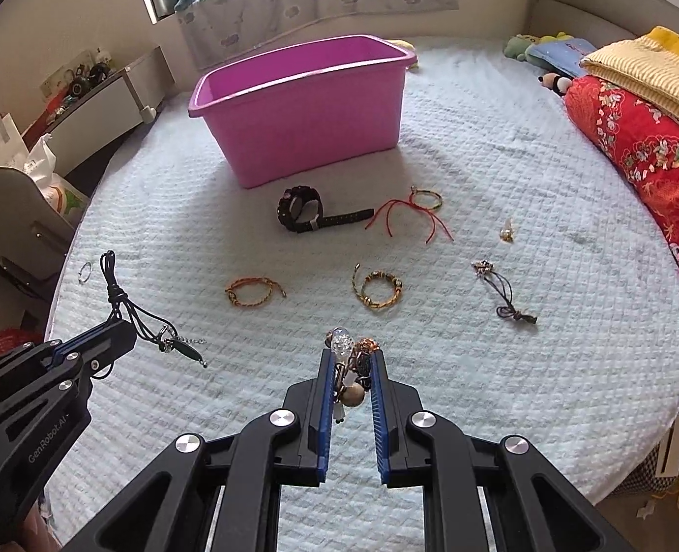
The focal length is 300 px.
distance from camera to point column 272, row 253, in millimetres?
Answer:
It's roughly 419 mm from the lens.
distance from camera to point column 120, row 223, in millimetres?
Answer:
It's roughly 535 mm from the lens.
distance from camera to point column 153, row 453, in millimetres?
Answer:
It's roughly 275 mm from the lens.
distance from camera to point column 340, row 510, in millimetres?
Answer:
It's roughly 230 mm from the lens.
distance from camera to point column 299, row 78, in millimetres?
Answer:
It's roughly 348 mm from the lens.
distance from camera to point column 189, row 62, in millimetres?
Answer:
It's roughly 909 mm from the lens.
